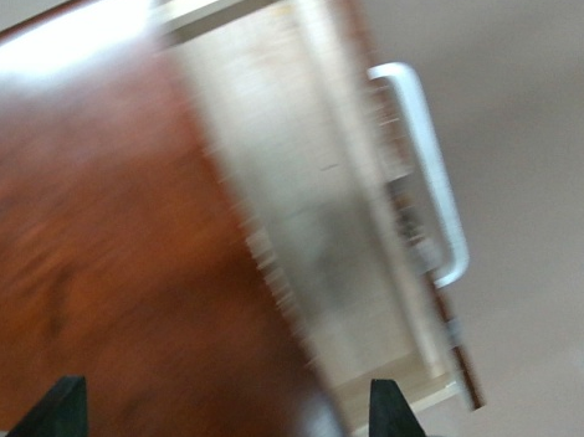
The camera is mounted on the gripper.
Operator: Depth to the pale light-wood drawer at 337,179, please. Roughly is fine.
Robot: ~36 centimetres
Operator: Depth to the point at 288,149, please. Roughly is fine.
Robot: ~34 centimetres
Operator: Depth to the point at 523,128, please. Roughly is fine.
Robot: ~50 centimetres
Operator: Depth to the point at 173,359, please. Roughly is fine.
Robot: ~28 centimetres
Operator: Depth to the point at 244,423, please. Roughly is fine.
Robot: ~30 centimetres
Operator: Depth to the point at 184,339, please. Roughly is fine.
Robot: ~27 centimetres
